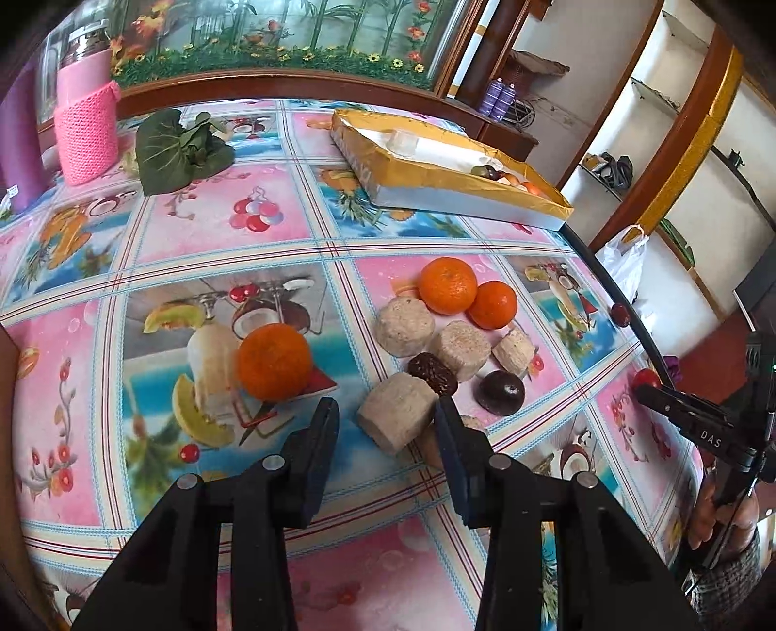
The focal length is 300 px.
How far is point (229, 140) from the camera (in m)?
0.26
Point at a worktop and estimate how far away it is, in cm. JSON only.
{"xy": [203, 233], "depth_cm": 16.8}
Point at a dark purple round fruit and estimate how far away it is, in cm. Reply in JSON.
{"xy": [502, 391], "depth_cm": 14.4}
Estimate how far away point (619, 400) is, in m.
0.20
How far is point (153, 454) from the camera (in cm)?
9.1
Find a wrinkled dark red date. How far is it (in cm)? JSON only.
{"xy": [433, 373], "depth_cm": 13.7}
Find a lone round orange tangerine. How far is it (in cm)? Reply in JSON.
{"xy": [273, 362], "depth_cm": 11.1}
